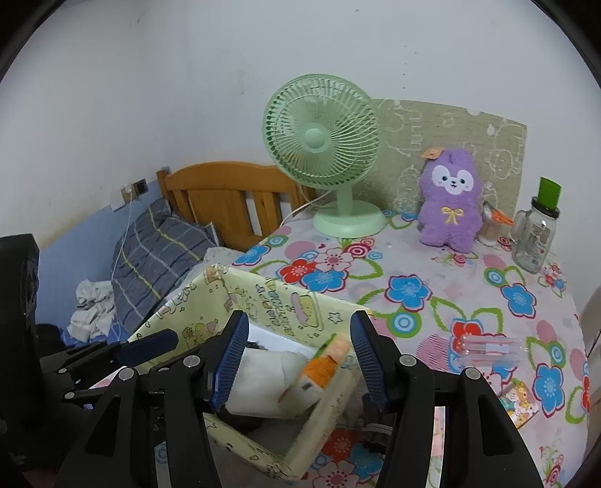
Of the point at x=257, y=319 and the point at x=154, y=236, is the latter farther from the camera?
A: No
B: Yes
B
Can you tell if the point at x=434, y=257 is more than 90 centimeters away from the camera?
A: No
B: Yes
A
Which has the lower depth value, the point at x=188, y=241 or the point at x=403, y=208?
A: the point at x=403, y=208
B: the point at x=188, y=241
A
At what distance from the camera does the point at x=122, y=131 appear?
A: 46.8 centimeters
B: 84.8 centimeters
B
